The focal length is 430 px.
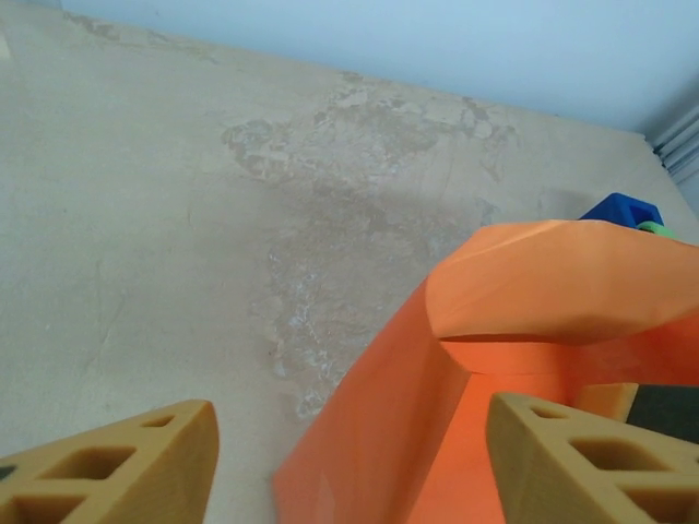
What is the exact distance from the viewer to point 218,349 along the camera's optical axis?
0.298 metres

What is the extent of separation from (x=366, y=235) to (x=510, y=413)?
31.8 centimetres

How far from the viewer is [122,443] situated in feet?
0.236

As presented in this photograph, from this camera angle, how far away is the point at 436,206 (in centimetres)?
44.5

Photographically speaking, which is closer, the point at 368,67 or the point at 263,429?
the point at 263,429

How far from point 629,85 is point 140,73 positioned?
710 mm

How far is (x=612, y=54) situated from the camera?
61.5 centimetres

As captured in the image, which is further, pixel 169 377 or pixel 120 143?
pixel 120 143

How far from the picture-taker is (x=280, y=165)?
407mm

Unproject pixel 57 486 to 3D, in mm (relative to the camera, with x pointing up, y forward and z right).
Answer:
(-33, 60, -41)

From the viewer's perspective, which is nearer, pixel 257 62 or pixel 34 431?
pixel 34 431

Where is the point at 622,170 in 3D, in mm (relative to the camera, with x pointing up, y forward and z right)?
(128, 610, 401)

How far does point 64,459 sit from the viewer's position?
6.8 centimetres

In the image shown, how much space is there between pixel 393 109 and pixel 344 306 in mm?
279

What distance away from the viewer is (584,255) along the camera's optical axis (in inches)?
6.51

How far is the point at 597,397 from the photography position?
16.4 centimetres

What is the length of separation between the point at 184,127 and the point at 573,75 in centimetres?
57.4
